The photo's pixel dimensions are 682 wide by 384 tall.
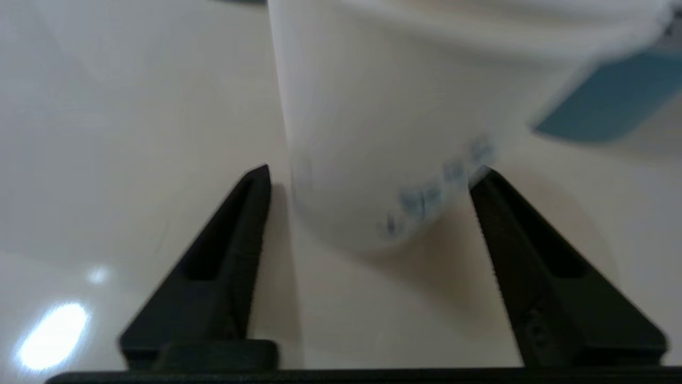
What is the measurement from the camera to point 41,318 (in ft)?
0.307

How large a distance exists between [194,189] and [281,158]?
0.032 meters

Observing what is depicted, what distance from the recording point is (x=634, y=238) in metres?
0.136

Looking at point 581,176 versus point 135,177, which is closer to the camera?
point 135,177

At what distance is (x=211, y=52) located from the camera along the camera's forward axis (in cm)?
15.7

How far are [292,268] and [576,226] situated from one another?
11.0 centimetres

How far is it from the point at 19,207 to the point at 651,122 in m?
0.267

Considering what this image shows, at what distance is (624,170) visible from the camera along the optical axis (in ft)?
0.507

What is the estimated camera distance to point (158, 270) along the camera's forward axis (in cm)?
10.4

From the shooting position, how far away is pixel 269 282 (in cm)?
10.8

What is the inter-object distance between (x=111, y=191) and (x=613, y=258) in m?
0.180

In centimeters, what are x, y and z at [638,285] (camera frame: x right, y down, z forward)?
(10.6, 3.4, 12.5)

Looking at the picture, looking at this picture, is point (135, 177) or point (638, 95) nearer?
point (135, 177)

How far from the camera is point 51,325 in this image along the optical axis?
93 mm

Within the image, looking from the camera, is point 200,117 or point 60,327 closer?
point 60,327

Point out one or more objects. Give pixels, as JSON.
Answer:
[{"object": "cup", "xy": [383, 122]}]

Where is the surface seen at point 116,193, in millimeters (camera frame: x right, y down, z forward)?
(-75, 1, 115)

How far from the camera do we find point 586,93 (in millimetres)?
150
